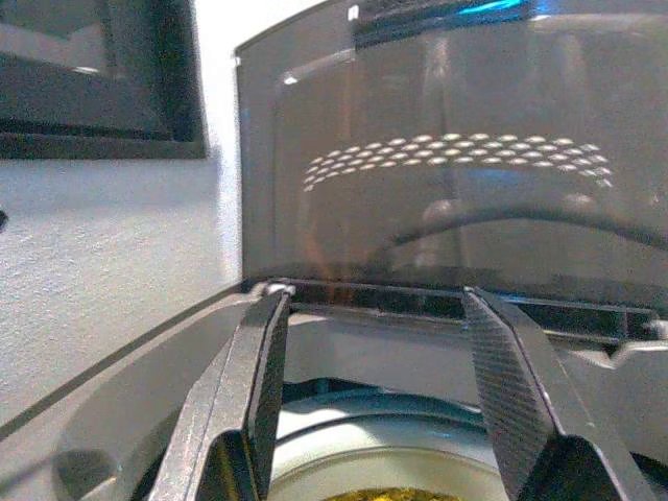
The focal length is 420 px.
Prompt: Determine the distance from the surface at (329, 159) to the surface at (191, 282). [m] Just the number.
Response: 0.307

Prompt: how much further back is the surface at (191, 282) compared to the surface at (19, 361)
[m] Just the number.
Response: 0.209

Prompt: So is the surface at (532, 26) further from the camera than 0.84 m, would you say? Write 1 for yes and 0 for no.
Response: 0

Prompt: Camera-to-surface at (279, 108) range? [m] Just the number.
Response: 0.455

